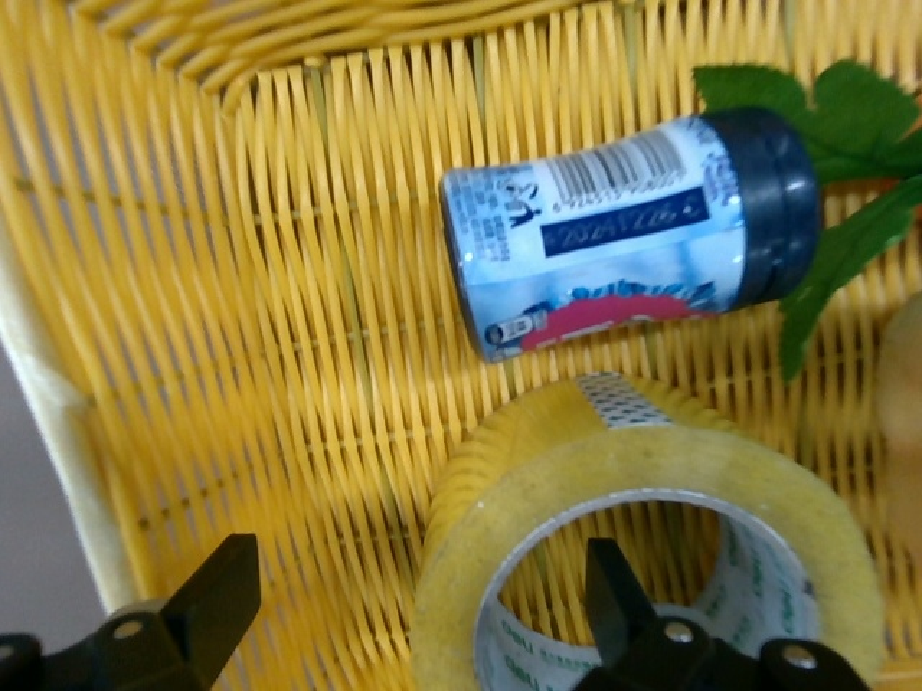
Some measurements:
**Sideways and up-down adjustment to point the claw at the yellow basket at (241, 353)? Measure in cm.**
Left by 5.4 cm; up by 5.8 cm.

**you need to point at the bottle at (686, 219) - up or down in your camera picture?**
Up.

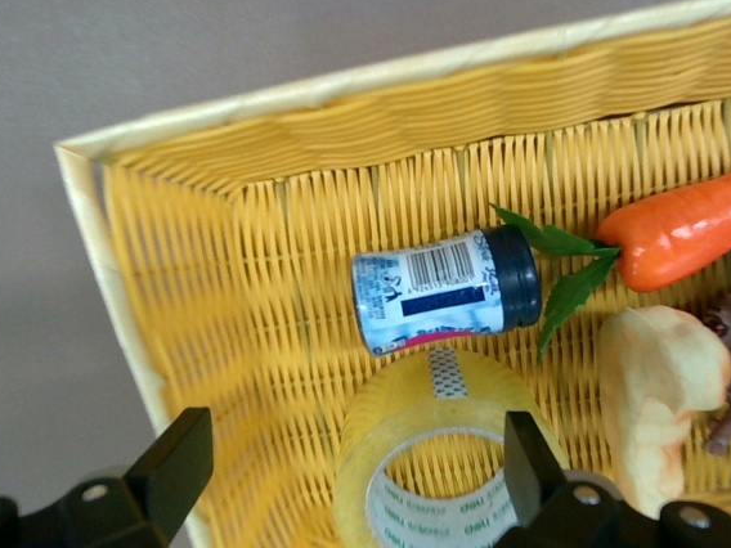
**Sideways and up-down adjustment to point the claw at the carrot at (671, 233)? Measure in cm.**
Right by 13.1 cm; up by 5.7 cm.

**you need to point at the bottle at (465, 284) - up or down in your camera picture?**
Up.

